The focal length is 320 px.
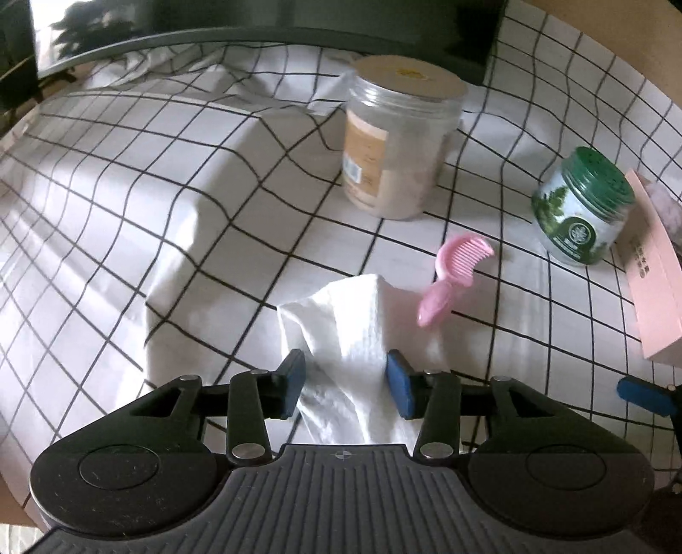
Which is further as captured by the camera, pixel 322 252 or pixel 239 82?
pixel 239 82

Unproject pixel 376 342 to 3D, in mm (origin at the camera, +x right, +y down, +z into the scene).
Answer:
(14, 27, 138)

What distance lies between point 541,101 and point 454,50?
0.444ft

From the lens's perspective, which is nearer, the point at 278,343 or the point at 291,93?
the point at 278,343

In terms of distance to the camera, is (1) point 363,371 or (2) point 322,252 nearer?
(1) point 363,371

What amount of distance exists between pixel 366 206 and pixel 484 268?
97mm

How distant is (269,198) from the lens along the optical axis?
0.220 m

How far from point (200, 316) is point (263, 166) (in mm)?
116

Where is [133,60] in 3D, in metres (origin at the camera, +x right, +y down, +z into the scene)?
(-0.289, -0.304, 0.282)

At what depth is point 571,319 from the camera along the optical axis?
196 mm

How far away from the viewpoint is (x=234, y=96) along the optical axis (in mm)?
239

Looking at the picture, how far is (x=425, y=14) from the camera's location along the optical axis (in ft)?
0.566

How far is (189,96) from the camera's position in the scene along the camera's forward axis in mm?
228

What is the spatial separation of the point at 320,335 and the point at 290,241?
89 millimetres

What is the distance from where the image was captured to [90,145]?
0.675 feet

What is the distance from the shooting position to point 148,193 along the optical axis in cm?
18.2

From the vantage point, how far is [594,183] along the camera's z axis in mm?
167

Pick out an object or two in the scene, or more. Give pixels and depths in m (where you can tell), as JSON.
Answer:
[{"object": "pink comb", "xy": [448, 277], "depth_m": 0.190}, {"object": "white paper towel", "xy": [358, 341], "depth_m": 0.140}, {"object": "box", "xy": [652, 277]}]
